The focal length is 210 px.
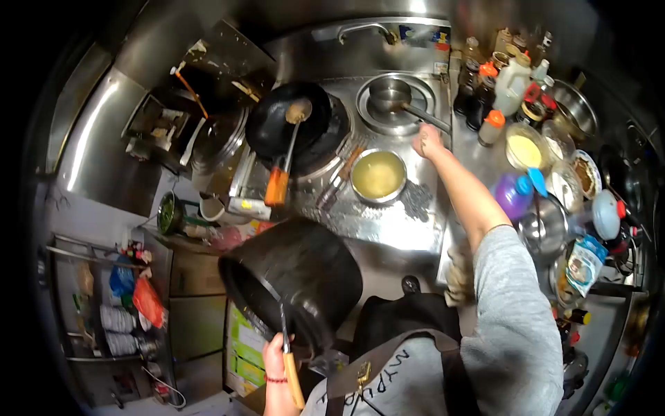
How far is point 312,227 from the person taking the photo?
0.327 m

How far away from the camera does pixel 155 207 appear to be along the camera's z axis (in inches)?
57.72

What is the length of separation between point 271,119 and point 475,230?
2.871 feet

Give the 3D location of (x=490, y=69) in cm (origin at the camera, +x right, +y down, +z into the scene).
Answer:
(43.2, -44.8, 40.7)

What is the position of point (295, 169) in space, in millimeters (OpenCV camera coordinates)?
(-192, -189, 775)

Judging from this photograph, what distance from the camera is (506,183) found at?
1.164 feet

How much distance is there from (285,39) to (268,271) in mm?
1209

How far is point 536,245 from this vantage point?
1.513 ft

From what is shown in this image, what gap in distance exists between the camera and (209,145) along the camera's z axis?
3.769ft

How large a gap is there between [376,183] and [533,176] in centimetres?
47.9

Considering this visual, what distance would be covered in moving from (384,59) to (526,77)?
72.0 centimetres

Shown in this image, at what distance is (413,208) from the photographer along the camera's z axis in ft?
2.160

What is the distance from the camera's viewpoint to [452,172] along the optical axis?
0.360 meters

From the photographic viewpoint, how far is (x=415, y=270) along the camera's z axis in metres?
1.634

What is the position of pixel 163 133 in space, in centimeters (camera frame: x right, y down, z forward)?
(-133.9, -62.6, 103.5)

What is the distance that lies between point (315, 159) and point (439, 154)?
465 mm

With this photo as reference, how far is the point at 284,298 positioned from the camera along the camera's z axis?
224 millimetres
